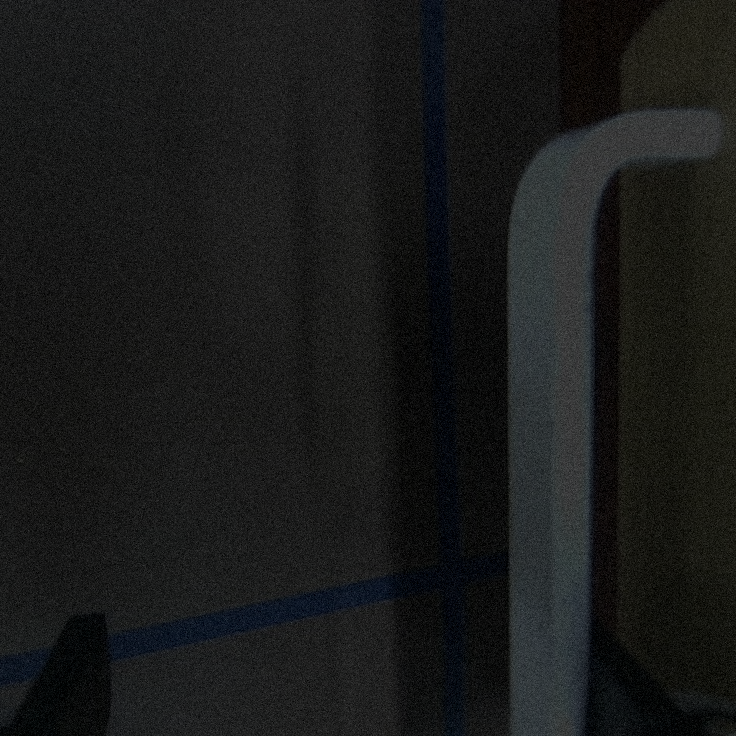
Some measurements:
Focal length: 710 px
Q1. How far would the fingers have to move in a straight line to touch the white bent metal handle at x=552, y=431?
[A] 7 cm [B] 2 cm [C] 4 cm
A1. [A] 7 cm

